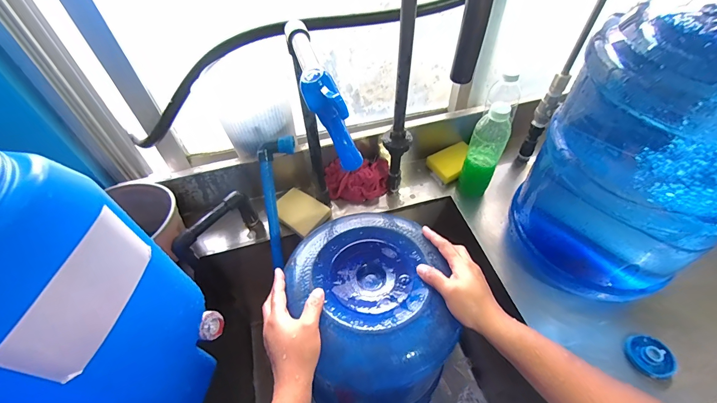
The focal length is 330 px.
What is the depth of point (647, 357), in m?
0.476
